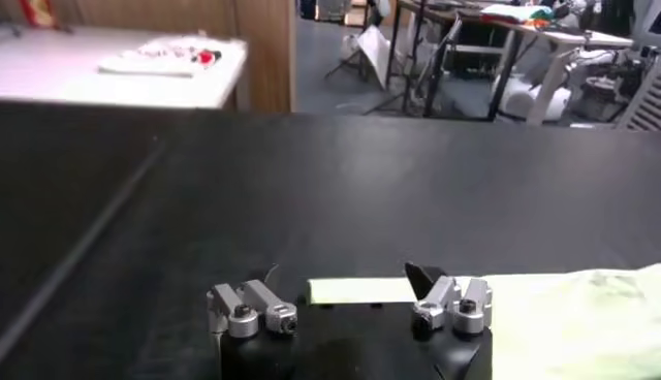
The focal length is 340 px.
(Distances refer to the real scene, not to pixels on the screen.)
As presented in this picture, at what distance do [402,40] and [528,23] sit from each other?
6.467 ft

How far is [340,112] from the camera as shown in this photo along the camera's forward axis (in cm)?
263.0

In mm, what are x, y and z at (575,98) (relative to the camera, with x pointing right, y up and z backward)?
(2060, 779, -2825)

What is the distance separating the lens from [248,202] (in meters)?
0.371

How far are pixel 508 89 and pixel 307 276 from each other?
2.881m

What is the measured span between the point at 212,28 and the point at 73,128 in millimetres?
890

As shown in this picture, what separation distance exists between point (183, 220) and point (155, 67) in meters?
0.507

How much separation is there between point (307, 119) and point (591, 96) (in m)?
3.157

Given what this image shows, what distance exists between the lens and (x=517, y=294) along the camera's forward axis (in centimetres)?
28.8

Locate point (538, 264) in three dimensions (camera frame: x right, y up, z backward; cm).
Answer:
(20.2, -7.1, -32.7)

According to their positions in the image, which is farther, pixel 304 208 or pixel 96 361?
pixel 304 208

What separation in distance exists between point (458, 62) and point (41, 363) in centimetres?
417.4

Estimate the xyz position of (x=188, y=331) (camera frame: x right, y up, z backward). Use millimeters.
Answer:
(-103, -101, -243)

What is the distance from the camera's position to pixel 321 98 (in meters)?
2.836

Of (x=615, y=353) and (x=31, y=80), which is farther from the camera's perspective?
(x=31, y=80)

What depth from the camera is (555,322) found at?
267 millimetres

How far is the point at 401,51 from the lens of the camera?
3202mm

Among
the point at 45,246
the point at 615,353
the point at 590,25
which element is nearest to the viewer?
the point at 615,353

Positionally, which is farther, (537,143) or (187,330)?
(537,143)

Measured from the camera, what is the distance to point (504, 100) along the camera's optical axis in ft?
8.758

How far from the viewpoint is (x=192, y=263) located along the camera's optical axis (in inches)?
11.64

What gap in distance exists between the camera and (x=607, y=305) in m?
0.278

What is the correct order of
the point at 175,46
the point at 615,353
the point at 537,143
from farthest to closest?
the point at 175,46 → the point at 537,143 → the point at 615,353
